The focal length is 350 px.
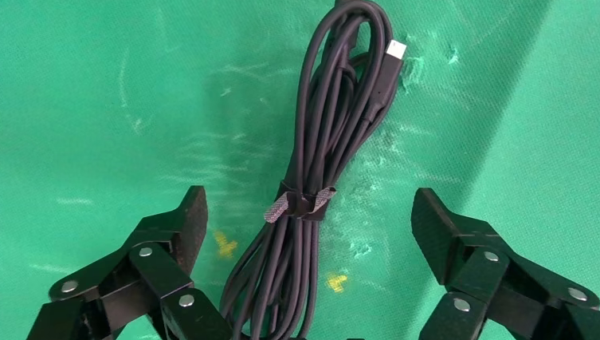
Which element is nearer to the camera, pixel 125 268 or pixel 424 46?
pixel 125 268

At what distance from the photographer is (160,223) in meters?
0.124

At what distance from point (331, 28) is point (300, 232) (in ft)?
0.287

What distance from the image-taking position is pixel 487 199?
0.187m

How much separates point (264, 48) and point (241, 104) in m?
0.030

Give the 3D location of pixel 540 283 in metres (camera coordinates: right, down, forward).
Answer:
(0.068, 0.032, 0.099)

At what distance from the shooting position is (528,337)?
0.103 m

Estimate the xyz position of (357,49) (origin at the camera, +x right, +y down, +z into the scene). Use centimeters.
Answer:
(2.7, -5.6, 16.5)

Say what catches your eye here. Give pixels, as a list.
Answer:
- cable [327, 135]

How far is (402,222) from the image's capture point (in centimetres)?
19.0

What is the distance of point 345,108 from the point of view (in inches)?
5.91

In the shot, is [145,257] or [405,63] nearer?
[145,257]

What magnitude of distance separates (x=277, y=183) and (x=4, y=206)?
0.514 feet

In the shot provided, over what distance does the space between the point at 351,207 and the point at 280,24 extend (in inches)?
3.98

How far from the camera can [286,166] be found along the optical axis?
0.186 m

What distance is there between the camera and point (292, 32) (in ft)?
0.568

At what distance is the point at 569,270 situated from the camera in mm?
193
